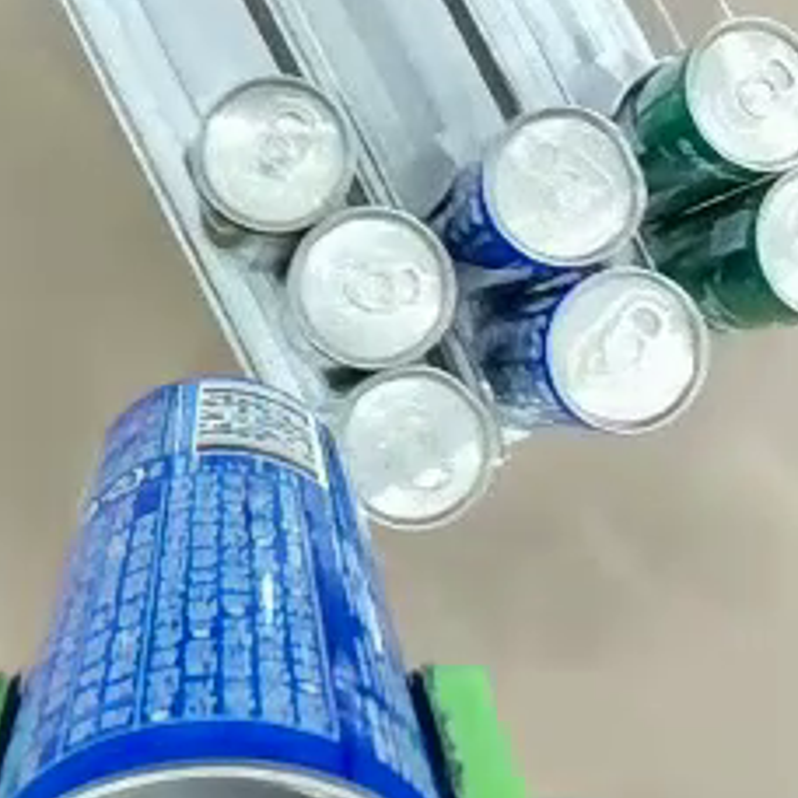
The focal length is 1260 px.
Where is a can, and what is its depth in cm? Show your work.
Location: (215, 645)
Edge pixels: (1, 746), (432, 757)
Size in pixels = sqrt((432 - 1)^2 + (757 - 746)^2) = 431 px
True size ≈ 4.6 cm
Distance = focal length * true size / size in pixels = 1260 * 4.6 / 431 = 13.4 cm
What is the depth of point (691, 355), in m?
0.380
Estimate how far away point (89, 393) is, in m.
0.522
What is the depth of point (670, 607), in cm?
51.6
